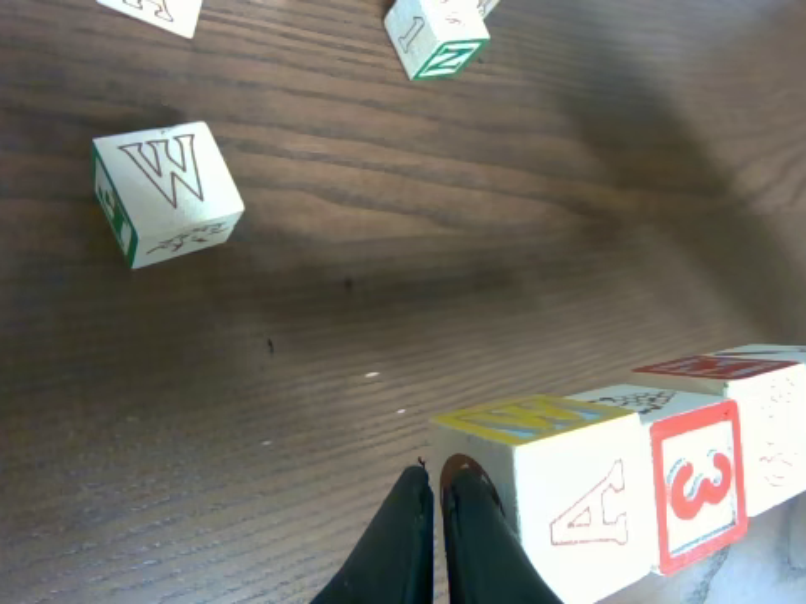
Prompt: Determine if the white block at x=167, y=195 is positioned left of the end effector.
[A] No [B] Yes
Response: B

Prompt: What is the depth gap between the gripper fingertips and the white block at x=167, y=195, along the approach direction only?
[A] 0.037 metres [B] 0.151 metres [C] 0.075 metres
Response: C

